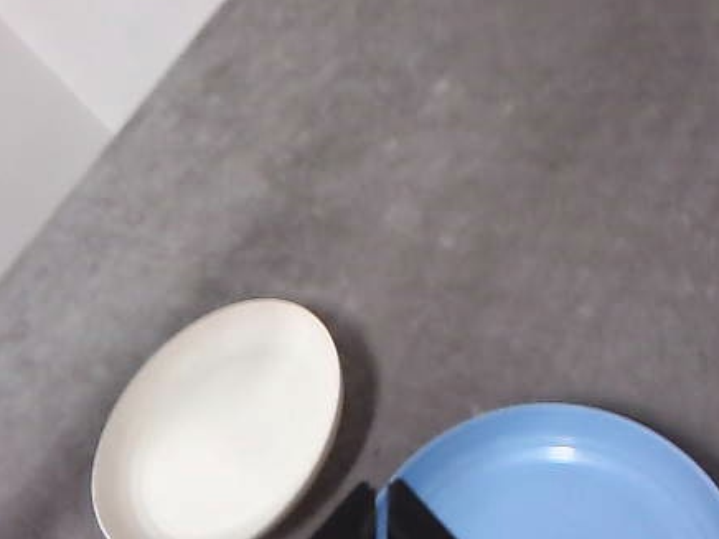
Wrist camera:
What is the depth gap between the gripper fingertips and the blue plate at [592, 520], along the approach direction only? Reply in plain English.
Answer:
About 0.211 meters, forward only.
What is the depth value of the white plate at [216, 437]? Reply in plain English.
Answer:
Roughly 0.528 meters from the viewpoint.
In the gripper's frame, where vertically is the blue plate at [592, 520] compared with the gripper's line of pointing? Reply in plain English.
Answer:
Nudge it 0.154 meters down.
Find the left/right offset of the white plate at [216, 437] relative to the tips of the gripper. Reply in plain English.
Answer:
Probably 0.114 meters left.
Need the left-right offset of the blue plate at [592, 520] wrt the fingertips. Reply in plain English.
Answer:
Roughly 0.108 meters right for the blue plate at [592, 520].
